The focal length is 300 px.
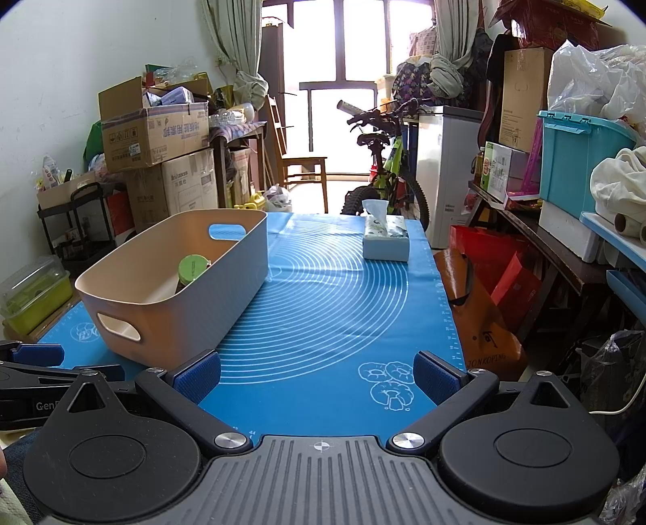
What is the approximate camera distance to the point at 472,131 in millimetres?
1307

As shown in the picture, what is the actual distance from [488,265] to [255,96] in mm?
1807

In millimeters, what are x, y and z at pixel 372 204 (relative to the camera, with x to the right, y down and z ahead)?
(102, -160, 596)

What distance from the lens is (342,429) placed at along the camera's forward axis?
0.282 meters

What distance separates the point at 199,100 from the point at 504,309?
1596mm

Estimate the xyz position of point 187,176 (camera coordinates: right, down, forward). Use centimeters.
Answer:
(-60.2, -48.0, 120.3)

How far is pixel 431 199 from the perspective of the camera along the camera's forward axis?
1.703 metres

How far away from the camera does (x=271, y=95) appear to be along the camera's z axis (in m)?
2.167

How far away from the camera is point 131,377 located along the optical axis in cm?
32.8

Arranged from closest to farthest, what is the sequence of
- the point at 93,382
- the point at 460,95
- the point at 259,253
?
1. the point at 93,382
2. the point at 259,253
3. the point at 460,95

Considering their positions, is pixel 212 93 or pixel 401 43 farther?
pixel 401 43

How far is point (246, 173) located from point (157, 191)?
883 millimetres

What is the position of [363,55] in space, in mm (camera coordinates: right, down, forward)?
(459, -2487, 2595)

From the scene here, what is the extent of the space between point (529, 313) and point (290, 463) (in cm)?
90.1

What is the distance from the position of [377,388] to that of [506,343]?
61.3cm

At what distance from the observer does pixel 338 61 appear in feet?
8.677

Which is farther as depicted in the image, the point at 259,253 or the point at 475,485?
the point at 259,253

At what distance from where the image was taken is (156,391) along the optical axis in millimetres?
73

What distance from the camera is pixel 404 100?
189.7 centimetres

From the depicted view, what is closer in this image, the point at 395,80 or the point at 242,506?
the point at 242,506

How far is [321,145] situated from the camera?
3.221 m

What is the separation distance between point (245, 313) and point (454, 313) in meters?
0.543

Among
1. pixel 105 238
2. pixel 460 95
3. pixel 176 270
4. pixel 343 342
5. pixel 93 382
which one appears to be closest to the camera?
pixel 93 382
